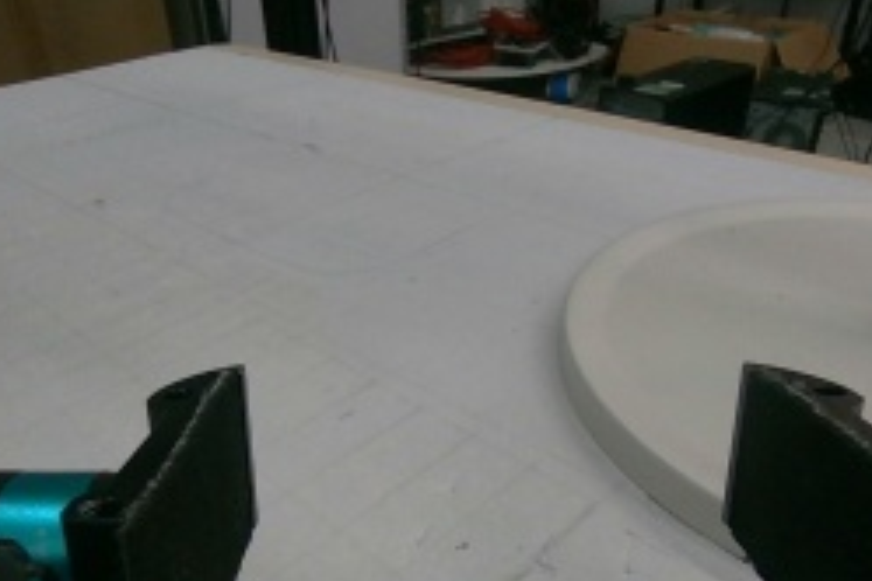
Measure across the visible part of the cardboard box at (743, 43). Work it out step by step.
Actual span ≈ 62.9 cm
Opposite edges: (625, 43), (831, 43)
Span in the image = 831 - 625 = 206 px
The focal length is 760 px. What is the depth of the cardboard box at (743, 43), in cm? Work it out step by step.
Distance from the camera = focal length · actual span / span in the image = 760 · 62.9 / 206 = 232.1 cm
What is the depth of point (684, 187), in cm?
34.9
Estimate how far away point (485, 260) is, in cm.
29.4
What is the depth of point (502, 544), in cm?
17.3
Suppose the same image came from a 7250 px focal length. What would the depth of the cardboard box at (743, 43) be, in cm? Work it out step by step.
Distance from the camera = focal length · actual span / span in the image = 7250 · 62.9 / 206 = 2213.7 cm
